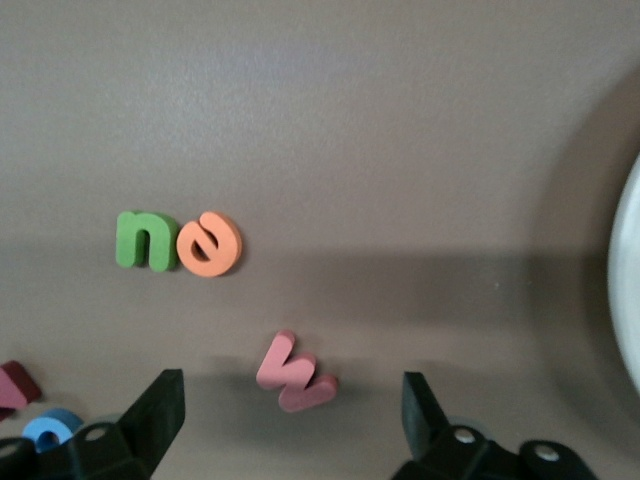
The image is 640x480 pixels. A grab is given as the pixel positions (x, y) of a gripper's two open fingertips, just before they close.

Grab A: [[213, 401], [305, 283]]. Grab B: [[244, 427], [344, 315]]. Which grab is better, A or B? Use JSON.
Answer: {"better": "B", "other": "slips"}

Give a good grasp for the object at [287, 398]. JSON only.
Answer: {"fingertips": [[257, 408], [331, 339]]}

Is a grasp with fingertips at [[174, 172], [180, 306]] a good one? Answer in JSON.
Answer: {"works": true}

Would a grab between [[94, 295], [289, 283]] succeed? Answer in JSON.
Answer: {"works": false, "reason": "slips"}

